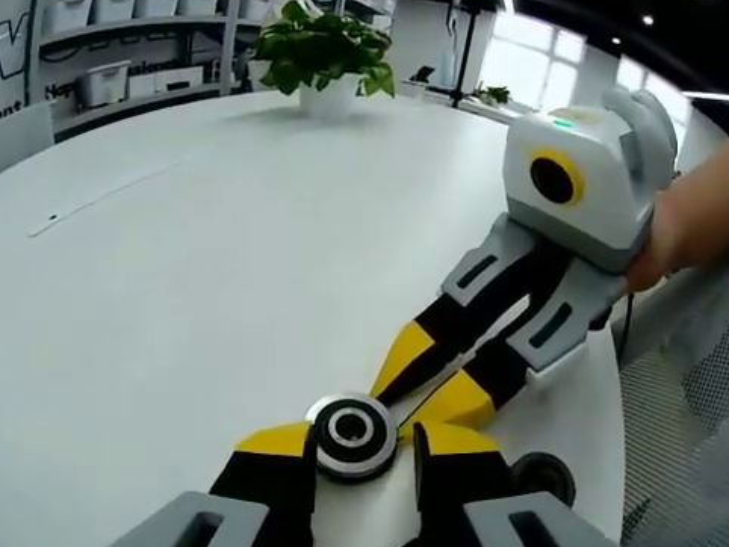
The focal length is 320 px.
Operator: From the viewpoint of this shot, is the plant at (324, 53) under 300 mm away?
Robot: nope
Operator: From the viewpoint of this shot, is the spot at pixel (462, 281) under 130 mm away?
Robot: nope
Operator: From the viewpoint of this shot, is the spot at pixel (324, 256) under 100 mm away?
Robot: nope
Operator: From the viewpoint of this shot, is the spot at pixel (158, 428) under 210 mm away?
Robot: yep
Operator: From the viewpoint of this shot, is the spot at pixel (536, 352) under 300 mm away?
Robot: yep
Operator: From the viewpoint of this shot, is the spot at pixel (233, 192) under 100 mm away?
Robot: nope
